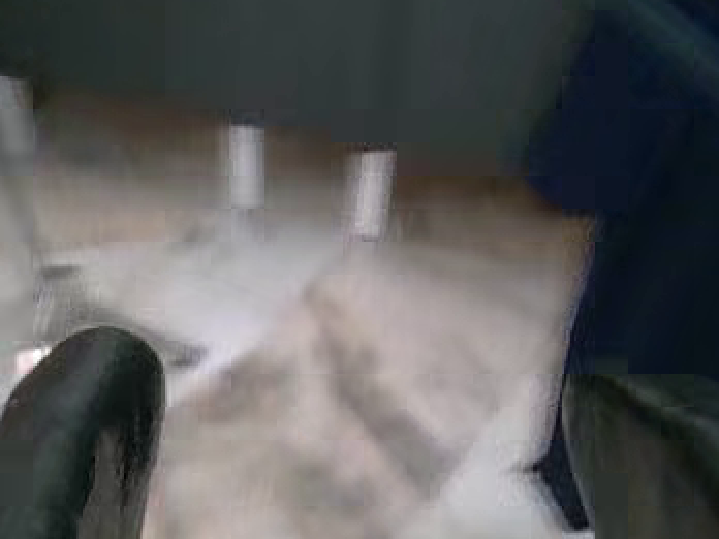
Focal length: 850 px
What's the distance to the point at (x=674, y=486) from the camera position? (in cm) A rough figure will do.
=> Around 8 centimeters
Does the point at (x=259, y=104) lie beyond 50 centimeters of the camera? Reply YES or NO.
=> YES
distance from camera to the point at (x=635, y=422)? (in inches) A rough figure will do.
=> Around 3 inches
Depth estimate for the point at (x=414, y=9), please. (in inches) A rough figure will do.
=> Around 35 inches
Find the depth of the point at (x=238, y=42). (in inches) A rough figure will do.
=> Around 38 inches
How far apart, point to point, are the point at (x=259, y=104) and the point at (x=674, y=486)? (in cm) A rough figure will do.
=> Around 97 centimeters
